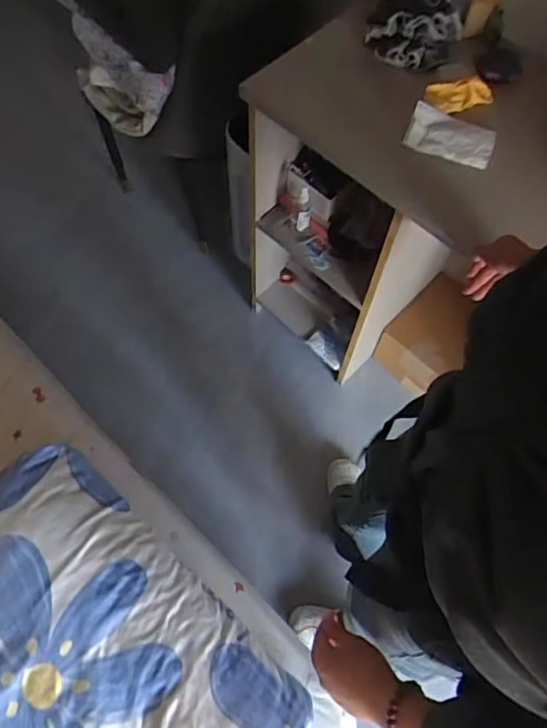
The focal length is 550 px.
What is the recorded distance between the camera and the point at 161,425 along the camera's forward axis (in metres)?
1.375

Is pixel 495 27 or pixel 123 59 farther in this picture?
pixel 123 59

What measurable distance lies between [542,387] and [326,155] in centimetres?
68.0

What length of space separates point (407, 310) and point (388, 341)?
94 mm

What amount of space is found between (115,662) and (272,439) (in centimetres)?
80.3

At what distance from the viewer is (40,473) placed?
2.543ft

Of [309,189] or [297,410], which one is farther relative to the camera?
[297,410]

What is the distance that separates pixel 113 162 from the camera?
168.5 cm

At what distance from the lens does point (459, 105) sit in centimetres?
87.4

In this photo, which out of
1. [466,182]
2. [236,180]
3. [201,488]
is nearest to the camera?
[466,182]

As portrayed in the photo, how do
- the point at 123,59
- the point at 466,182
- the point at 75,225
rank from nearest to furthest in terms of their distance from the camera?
the point at 466,182, the point at 123,59, the point at 75,225

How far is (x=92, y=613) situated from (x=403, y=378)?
0.999 m

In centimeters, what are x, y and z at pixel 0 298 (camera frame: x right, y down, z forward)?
(-75.1, -17.9, 150.1)

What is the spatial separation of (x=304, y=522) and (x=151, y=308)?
30.46 inches

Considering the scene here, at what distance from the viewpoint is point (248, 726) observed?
2.172 ft

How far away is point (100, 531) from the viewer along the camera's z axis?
751 mm

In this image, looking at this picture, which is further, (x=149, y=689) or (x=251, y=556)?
(x=251, y=556)

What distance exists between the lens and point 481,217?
0.858 metres

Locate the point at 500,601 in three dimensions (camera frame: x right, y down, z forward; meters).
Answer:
(0.103, 0.108, 0.248)

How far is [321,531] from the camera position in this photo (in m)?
1.360

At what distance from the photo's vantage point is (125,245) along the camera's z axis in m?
1.729

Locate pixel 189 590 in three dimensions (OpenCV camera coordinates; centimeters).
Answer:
(-11.8, 31.9, 77.0)

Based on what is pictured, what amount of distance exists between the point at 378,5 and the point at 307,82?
0.169 metres
